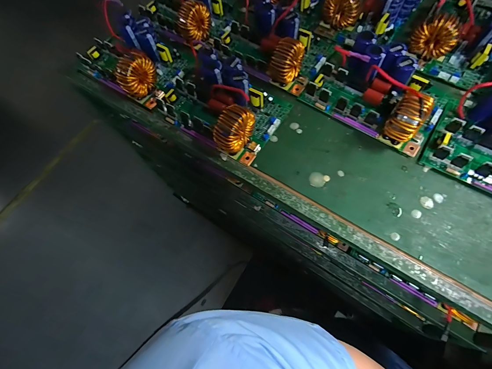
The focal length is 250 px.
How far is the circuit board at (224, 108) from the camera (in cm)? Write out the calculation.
Edge pixels: (177, 99), (259, 150)
Real span ≈ 15.4 cm
Apparent span = √((259 - 177)² + (150 - 99)²) = 97 px
Depth = focal length × real span / apparent span = 250 × 15.4 / 97 = 39.7 cm
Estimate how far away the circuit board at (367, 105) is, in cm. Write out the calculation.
Edge pixels: (320, 68), (434, 126)
Real span ≈ 20.1 cm
Apparent span = √((434 - 320)² + (126 - 68)²) = 128 px
Depth = focal length × real span / apparent span = 250 × 20.1 / 128 = 39.3 cm
